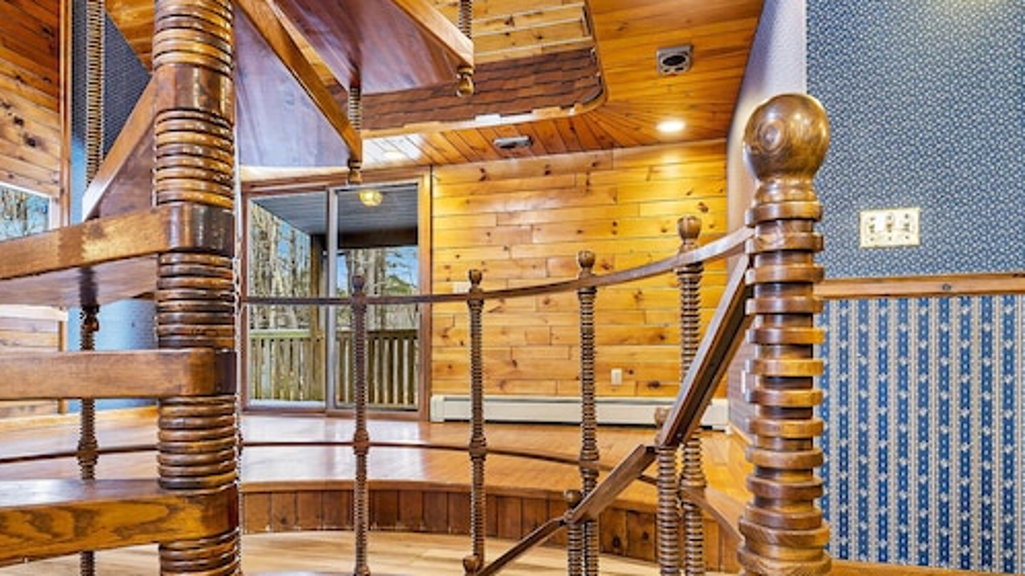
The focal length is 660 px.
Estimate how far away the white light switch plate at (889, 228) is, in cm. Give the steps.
Edges: (858, 229), (920, 226)
True size ~ 19.1 cm
Size in the image = sqrt((920 - 858)**2 + (229 - 226)**2) = 62 px
Distance = focal length * true size / size in the image = 660 * 19.1 / 62 = 203.3 cm
